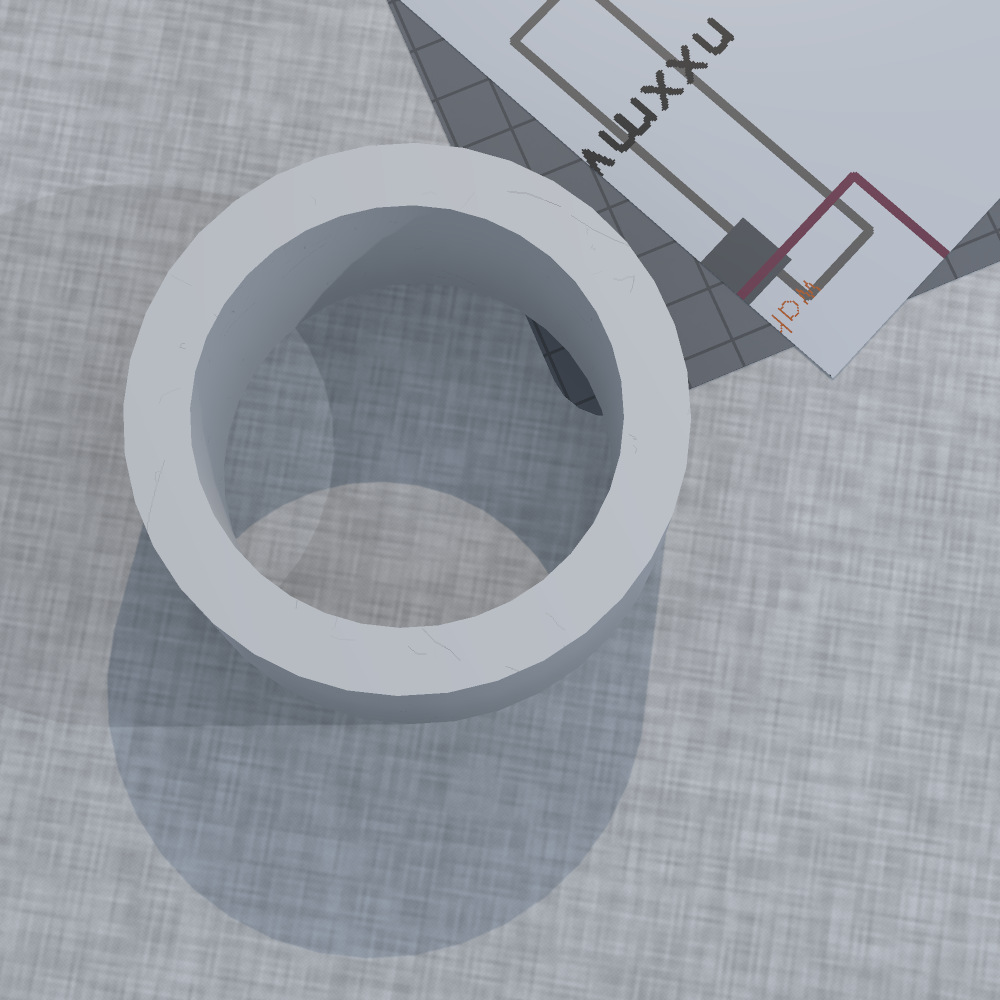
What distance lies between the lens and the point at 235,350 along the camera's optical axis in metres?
0.428

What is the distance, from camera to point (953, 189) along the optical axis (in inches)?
18.00

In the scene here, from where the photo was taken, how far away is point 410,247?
43.1cm

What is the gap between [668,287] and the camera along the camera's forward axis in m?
0.454

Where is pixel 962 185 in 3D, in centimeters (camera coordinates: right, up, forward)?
(9.3, 6.3, 45.7)

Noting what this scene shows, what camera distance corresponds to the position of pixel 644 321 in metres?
0.403

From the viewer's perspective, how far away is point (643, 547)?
1.295 feet

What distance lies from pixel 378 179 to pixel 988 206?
129 millimetres

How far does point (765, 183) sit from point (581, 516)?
0.254 feet

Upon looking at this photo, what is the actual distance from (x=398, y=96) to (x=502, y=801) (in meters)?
0.143

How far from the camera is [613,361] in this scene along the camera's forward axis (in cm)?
40.6

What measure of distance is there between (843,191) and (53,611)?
0.580 feet

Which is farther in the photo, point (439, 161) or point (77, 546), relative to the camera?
point (77, 546)

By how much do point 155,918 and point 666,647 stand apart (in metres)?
0.110

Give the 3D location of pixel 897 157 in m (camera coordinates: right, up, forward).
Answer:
(0.080, 0.069, 0.459)

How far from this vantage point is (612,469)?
445mm

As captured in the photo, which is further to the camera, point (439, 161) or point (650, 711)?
point (650, 711)

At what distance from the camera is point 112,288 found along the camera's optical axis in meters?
0.455

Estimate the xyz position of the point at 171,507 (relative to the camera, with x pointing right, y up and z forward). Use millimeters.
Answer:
(-57, -1, 397)

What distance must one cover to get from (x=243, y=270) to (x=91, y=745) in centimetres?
9.9

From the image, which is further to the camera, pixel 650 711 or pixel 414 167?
pixel 650 711
